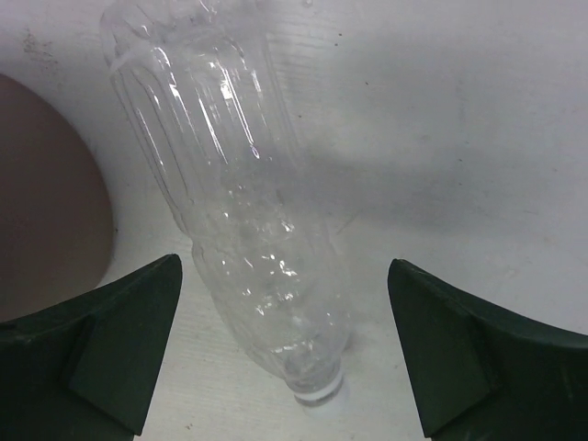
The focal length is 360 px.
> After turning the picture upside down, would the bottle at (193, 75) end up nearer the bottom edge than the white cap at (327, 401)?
yes
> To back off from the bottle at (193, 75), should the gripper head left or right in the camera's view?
right
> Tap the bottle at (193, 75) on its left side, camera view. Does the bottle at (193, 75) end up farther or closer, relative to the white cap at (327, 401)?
closer
